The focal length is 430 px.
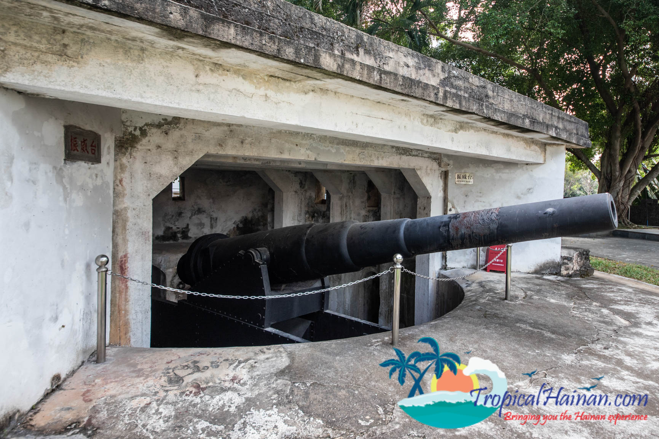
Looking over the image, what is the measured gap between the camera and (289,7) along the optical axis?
2.87 m

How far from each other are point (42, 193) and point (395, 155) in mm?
4554

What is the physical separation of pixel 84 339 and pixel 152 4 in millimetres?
2201

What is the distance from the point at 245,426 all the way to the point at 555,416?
166 cm

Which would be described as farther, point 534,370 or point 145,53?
point 534,370

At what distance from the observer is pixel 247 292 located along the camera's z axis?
3711 mm

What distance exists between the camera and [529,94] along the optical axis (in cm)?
1343

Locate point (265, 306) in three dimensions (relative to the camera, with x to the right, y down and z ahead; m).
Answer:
(-0.53, 0.73, 3.59)

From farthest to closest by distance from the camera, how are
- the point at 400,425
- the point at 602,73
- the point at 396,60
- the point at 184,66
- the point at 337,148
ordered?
the point at 602,73
the point at 337,148
the point at 396,60
the point at 184,66
the point at 400,425

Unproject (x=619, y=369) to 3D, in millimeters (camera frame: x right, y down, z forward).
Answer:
(2039, 1057, 3031)

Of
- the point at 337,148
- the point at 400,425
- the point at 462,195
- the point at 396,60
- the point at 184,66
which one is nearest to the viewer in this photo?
the point at 400,425

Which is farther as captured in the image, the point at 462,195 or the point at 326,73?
the point at 462,195

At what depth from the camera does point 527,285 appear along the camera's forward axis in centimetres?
588

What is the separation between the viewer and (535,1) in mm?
9445

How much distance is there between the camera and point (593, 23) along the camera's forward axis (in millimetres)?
11016

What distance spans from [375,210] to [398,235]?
6.59 meters

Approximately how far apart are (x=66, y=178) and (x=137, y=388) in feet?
4.49

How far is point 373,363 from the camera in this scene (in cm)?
297

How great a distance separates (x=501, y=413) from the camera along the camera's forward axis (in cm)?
237

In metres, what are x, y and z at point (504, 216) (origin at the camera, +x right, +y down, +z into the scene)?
(1.17, -0.02, 2.90)

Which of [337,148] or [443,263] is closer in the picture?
[337,148]

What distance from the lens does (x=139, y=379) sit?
8.67 ft

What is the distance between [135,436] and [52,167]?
63.2 inches
